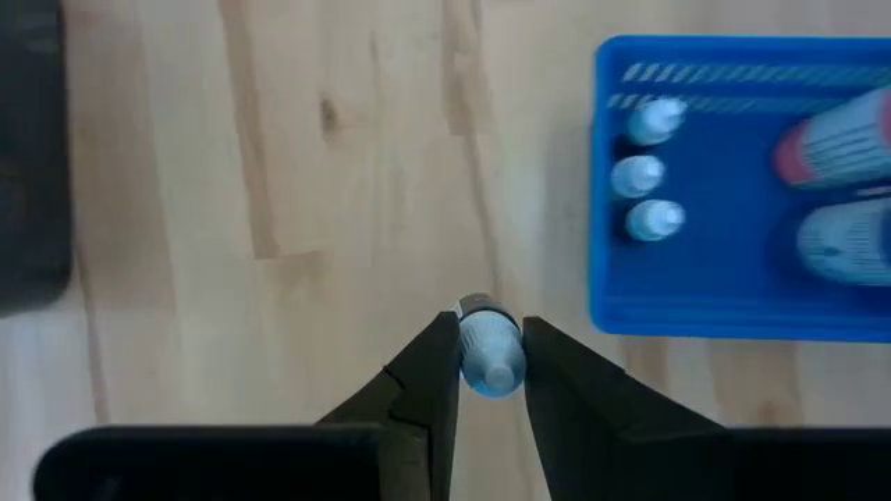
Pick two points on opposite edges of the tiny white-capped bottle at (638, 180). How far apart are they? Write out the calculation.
Real span ≈ 1.7 cm
Endpoints: (638, 156), (638, 196)
Span in pixels = 196 − 156 = 40 px
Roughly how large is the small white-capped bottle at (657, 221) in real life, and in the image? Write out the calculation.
Real span ≈ 2.2 cm
Endpoints: (627, 221), (684, 221)
Span in pixels = 684 − 627 = 57 px
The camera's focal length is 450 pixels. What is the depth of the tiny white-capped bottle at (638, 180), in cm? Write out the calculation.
Distance = focal length × real span / span in pixels = 450 × 1.7 / 40 = 19.1 cm
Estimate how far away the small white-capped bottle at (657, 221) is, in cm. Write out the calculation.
Distance = focal length × real span / span in pixels = 450 × 2.2 / 57 = 17.4 cm
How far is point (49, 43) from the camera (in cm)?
22.6
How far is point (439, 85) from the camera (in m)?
0.230
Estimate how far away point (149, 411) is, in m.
0.232
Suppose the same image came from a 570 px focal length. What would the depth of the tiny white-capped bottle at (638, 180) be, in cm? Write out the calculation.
Distance = focal length × real span / span in pixels = 570 × 1.7 / 40 = 24.2 cm
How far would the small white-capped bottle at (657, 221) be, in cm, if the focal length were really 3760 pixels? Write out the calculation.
Distance = focal length × real span / span in pixels = 3760 × 2.2 / 57 = 145.1 cm
